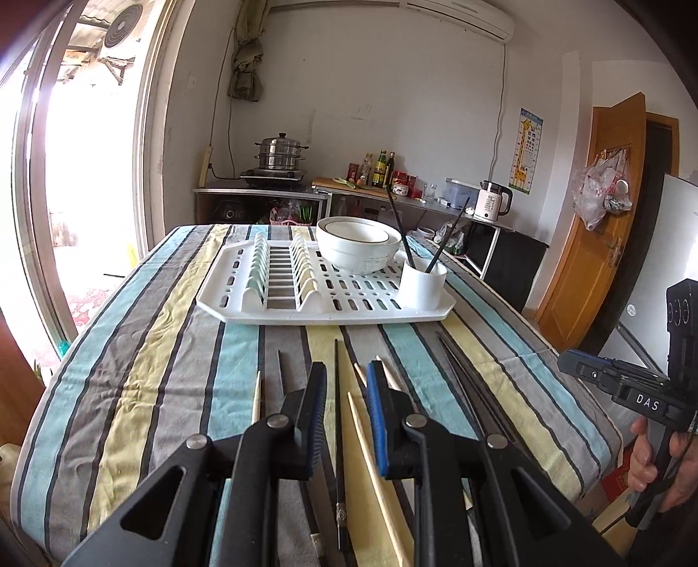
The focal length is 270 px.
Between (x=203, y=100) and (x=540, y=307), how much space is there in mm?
2849

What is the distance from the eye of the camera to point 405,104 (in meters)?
1.40

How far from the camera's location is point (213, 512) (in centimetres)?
4.7

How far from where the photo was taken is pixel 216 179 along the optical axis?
4.555ft

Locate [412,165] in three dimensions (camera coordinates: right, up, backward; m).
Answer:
(0.454, 0.900, -1.606)

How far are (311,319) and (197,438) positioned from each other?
0.874ft

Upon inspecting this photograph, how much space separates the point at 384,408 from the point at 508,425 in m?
0.25

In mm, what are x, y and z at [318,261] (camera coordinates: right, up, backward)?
(-50, 74, -511)

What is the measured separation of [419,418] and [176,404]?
227 millimetres

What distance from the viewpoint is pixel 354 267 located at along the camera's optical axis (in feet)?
1.49

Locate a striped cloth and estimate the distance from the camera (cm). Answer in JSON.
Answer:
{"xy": [153, 349], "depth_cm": 25.0}

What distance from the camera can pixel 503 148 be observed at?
4.922 ft

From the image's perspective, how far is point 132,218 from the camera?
94.0 centimetres

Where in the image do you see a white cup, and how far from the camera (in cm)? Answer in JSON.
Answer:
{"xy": [423, 284], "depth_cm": 37.7}

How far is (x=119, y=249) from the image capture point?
1.05 metres

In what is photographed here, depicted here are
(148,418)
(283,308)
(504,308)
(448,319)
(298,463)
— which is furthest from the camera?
(504,308)

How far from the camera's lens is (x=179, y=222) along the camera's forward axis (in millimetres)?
1153

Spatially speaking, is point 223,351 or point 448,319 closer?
point 223,351

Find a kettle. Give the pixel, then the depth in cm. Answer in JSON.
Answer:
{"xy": [493, 201], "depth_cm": 128.6}

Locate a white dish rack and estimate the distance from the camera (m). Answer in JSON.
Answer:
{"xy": [327, 316], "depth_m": 0.349}

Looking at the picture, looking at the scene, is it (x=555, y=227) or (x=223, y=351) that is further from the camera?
(x=555, y=227)
